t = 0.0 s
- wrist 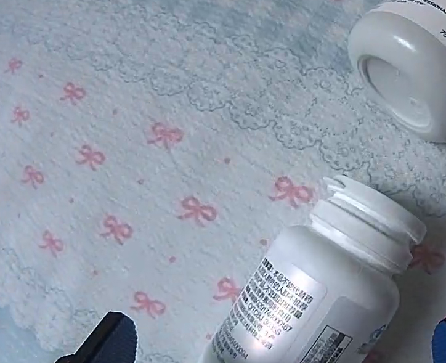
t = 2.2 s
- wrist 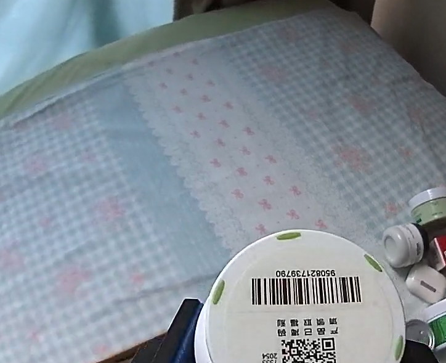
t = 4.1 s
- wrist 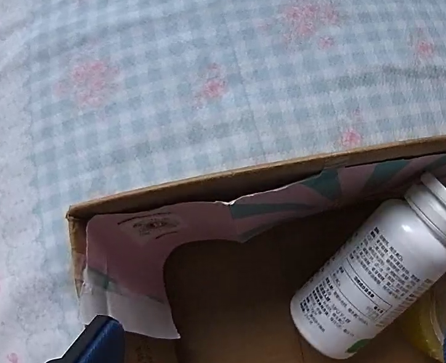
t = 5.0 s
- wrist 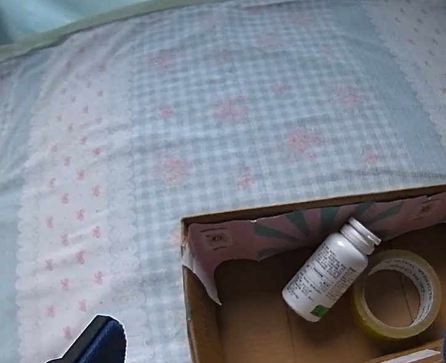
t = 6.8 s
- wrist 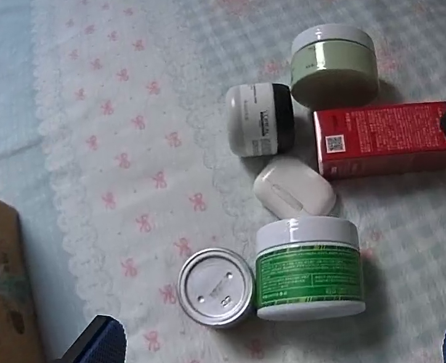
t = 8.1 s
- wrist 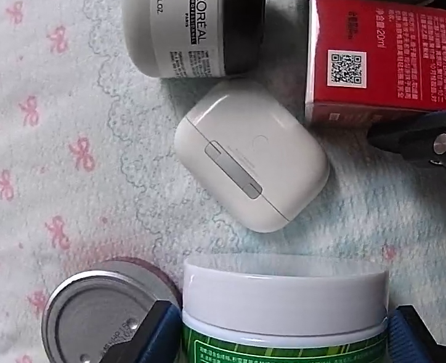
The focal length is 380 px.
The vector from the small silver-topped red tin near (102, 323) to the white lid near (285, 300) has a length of seventy-five millimetres.
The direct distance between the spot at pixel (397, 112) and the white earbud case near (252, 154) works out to fifty-three millimetres.
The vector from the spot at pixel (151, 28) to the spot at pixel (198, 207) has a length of seventy millimetres.
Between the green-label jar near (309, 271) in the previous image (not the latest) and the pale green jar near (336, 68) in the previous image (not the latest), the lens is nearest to the green-label jar.
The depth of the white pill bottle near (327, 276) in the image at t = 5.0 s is three hundred thirty-six millimetres.
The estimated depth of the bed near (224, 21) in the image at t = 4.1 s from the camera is two hundred sixty-nine millimetres.
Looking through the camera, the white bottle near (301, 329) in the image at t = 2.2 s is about seventy-five millimetres away.
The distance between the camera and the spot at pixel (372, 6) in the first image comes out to one hundred forty-seven millimetres.
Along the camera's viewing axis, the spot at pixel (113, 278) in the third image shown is one hundred fifty-nine millimetres out.
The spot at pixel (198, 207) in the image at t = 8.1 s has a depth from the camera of one hundred forty-nine millimetres.
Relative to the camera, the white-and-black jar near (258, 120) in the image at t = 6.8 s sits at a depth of two hundred sixty-three millimetres.
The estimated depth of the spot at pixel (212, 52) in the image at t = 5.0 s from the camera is five hundred ninety-one millimetres.
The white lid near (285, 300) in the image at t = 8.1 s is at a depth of ninety-three millimetres.
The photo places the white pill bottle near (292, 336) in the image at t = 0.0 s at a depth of one hundred millimetres.
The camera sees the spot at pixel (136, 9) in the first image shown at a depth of one hundred eighty millimetres.
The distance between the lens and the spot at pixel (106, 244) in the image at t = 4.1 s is one hundred sixty millimetres.
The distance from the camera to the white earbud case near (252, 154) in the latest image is one hundred thirty-seven millimetres.
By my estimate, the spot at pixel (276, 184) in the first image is one hundred fifty-one millimetres from the camera.
